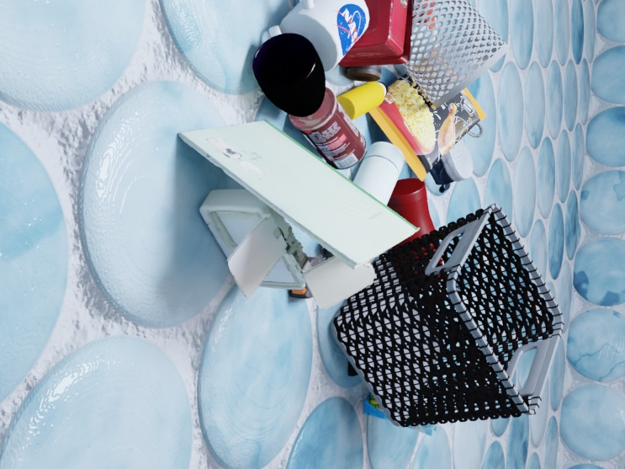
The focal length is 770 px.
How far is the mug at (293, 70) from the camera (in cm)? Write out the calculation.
Edge pixels: (288, 33), (289, 114)
Physical span ≈ 10.6 cm
Apparent span = √((289 - 288)² + (114 - 33)²) = 81 px
Depth = focal length × physical span / apparent span = 770 × 10.6 / 81 = 100.8 cm
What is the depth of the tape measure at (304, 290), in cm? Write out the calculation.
Edge pixels: (311, 257), (298, 299)
Physical span ≈ 6.2 cm
Apparent span = √((311 - 298)² + (299 - 257)²) = 44 px
Depth = focal length × physical span / apparent span = 770 × 6.2 / 44 = 108.5 cm
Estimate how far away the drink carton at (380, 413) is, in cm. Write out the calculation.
Edge pixels: (363, 401), (431, 435)
Physical span ≈ 12.8 cm
Apparent span = √((431 - 363)² + (435 - 401)²) = 76 px
Depth = focal length × physical span / apparent span = 770 × 12.8 / 76 = 129.7 cm
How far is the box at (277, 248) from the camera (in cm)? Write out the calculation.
Edge pixels: (204, 199), (358, 292)
Physical span ≈ 20.3 cm
Apparent span = √((358 - 204)² + (292 - 199)²) = 180 px
Depth = focal length × physical span / apparent span = 770 × 20.3 / 180 = 86.8 cm
